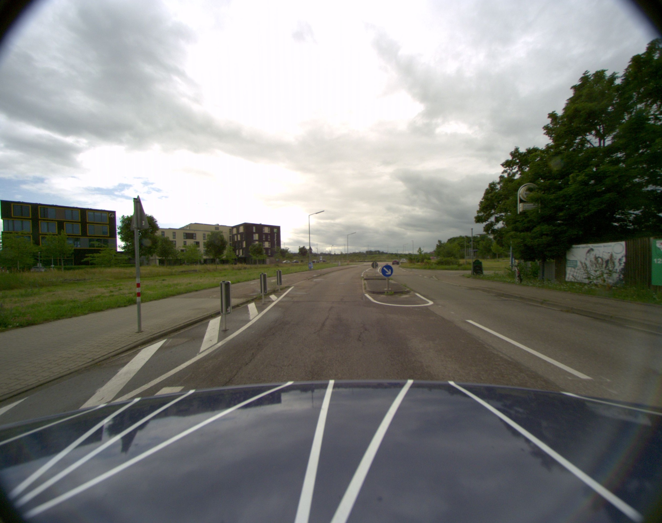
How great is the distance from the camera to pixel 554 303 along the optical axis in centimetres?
794

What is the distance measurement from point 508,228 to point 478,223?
930 cm

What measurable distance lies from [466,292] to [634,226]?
701cm

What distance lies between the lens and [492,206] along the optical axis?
19322 millimetres

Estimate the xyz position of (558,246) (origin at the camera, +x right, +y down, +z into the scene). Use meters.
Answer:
(10.63, -0.83, 10.92)

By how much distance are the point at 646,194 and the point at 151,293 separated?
77.5 ft

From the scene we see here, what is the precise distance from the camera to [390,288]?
12659mm

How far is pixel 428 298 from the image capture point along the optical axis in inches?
387

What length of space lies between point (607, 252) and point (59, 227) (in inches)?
3543

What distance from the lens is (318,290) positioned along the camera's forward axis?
12.8 meters

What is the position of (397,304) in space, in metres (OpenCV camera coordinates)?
(2.45, 1.53, 8.83)

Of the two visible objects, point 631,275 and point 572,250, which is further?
point 572,250

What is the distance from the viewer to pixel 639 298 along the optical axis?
7.35m

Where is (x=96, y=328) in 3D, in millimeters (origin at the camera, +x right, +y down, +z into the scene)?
(-5972, 1637, 5890)

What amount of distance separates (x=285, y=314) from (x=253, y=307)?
1836 millimetres

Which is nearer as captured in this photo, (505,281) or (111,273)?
(505,281)

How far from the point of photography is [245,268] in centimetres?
4208

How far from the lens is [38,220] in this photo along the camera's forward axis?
5365 cm

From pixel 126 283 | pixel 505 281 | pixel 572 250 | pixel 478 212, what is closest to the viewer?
pixel 572 250

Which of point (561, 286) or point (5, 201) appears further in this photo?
point (5, 201)

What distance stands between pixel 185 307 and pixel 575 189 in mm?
16116

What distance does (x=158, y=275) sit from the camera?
88.4ft

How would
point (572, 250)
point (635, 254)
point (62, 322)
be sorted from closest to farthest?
point (62, 322), point (635, 254), point (572, 250)
